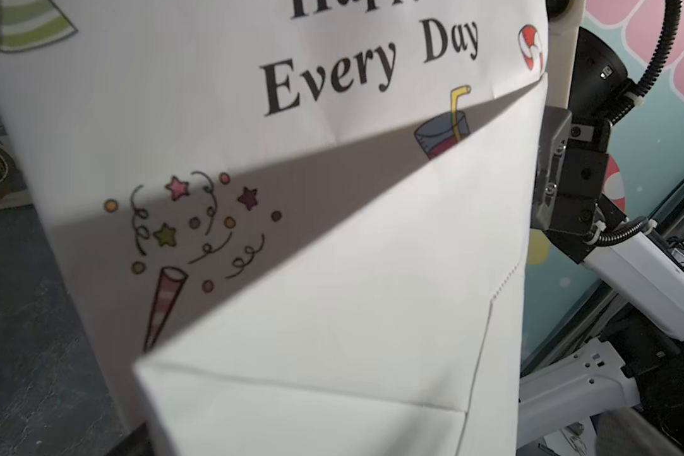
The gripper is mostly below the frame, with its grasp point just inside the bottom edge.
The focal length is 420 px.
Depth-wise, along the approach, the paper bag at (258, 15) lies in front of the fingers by 6.6 centimeters.
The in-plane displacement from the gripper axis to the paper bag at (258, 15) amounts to 3.5 centimeters to the left and 7.7 centimeters up.
